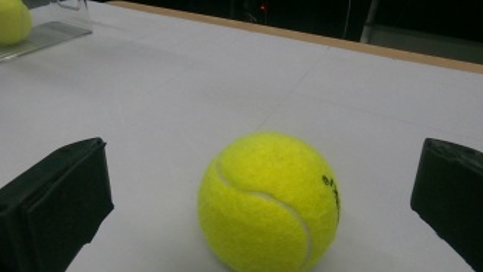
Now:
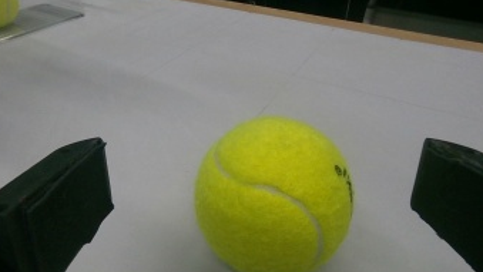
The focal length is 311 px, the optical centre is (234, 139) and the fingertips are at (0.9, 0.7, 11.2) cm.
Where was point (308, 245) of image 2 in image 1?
[298, 246]
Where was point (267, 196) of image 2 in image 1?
[262, 202]
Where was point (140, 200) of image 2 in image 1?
[145, 205]
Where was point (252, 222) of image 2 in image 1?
[249, 225]
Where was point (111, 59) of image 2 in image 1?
[118, 75]
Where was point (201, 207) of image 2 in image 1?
[203, 211]
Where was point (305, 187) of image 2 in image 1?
[295, 194]
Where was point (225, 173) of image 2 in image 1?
[226, 181]
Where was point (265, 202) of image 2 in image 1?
[260, 207]
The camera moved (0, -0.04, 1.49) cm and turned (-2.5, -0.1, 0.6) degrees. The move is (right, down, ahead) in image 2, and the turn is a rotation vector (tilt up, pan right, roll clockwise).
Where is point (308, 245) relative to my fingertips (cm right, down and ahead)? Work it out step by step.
Match in image 1: (298, 246)
Lens distortion: small
Corrected for the turn = (298, 246) rotated by (2.5, 0.1, -0.6) degrees = (299, 230)
Disparity in y = 230 - 245 = -15 px
Pixels from centre = 230 - 139 = 91 px
Depth = (focal length * move down - pixels from centre * move ahead) / disparity = (311 * (-0.04) - 91 * 1.49) / (-15) = (-12.44 - 135.59) / (-15) = -148.03 / (-15) = 9.9 cm
Right of the camera = (x - centre x) * depth / focal length = (308 - 234) * 9.9 / 311 = 2.4 cm
Down from the camera = (y - centre y) * depth / focal length = (245 - 139) * 9.9 / 311 = 3.4 cm
From the fingertips = (right, down, depth) - fingertips = (2.4, 3.4, 9.9) - (0.9, 0.7, 11.2) = (1.5, 2.7, -1.3) cm
If I closed now, would that point be between the fingertips? no
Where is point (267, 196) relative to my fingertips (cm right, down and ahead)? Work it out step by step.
Match in image 1: (262, 202)
Lens distortion: small
Corrected for the turn = (262, 202) rotated by (2.5, 0.1, -0.6) degrees = (263, 188)
Disparity in y = 188 - 196 = -8 px, too small to triangulate
Depth ≈ 10.2 cm
Right of the camera = (x - centre x) * depth / focal length = (267 - 234) * 10.2 / 311 = 1.1 cm
Down from the camera = (y - centre y) * depth / focal length = (196 - 139) * 10.2 / 311 = 1.9 cm
From the fingertips = (right, down, depth) - fingertips = (1.1, 1.9, 10.2) - (0.9, 0.7, 11.2) = (0.2, 1.2, -1.0) cm
If I closed now, would that point be between the fingertips? yes
